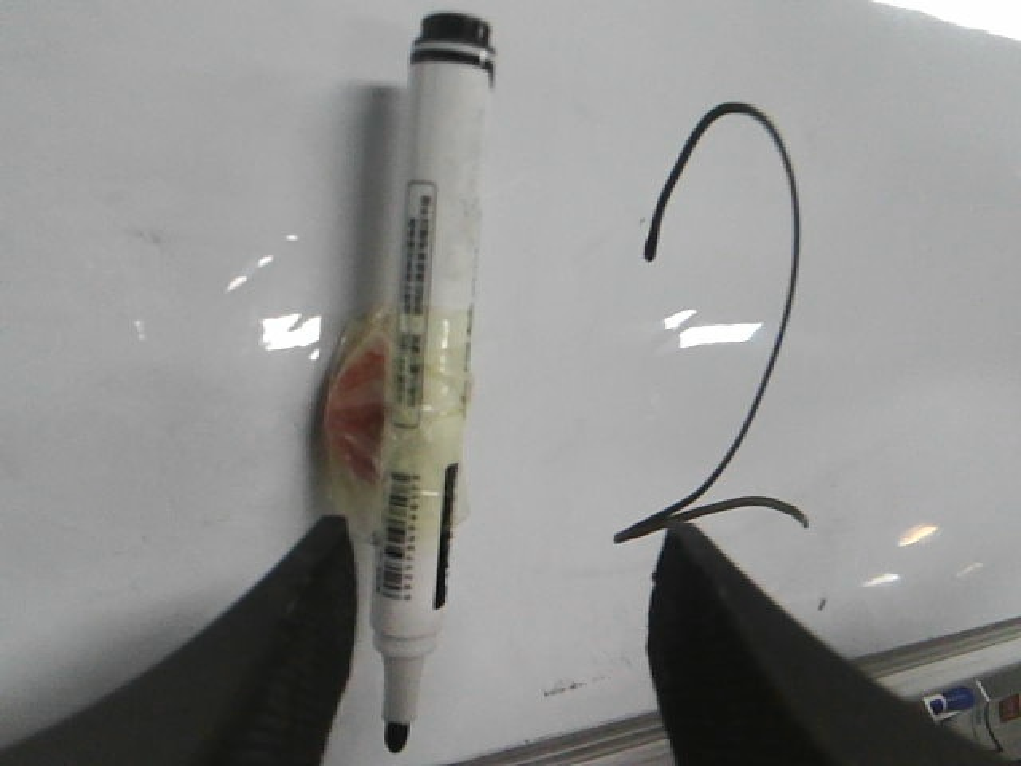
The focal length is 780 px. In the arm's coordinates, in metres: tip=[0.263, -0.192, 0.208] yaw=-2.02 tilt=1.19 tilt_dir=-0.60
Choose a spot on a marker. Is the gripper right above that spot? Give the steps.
Marker: pixel (452, 55)
Where the gripper would land: (395, 714)
Gap right in the image ≈ -0.029 m (as if seen from straight overhead; perspective puts the point's pixel right of the landing spot)
Gap up in the image ≈ 0.066 m
Image right, in the arm's axes = (cos(yaw), sin(yaw)) = (cos(-2.02), sin(-2.02)) = (-0.434, -0.901)
Image up, in the arm's axes = (-sin(yaw), cos(yaw)) = (0.901, -0.434)
Move = gap right · image right + gap up · image up = -0.029 · (-0.434, -0.901) + 0.066 · (0.901, -0.434) = (0.072, -0.003) m
New position = tip + move = (0.263, -0.192) + (0.072, -0.003) = (0.335, -0.195) m
Distance to move = √(0.072² + (-0.003)²) = 0.072 m
Lined up (within 0.02 m)? 0.072 ≥ 0.02, so no
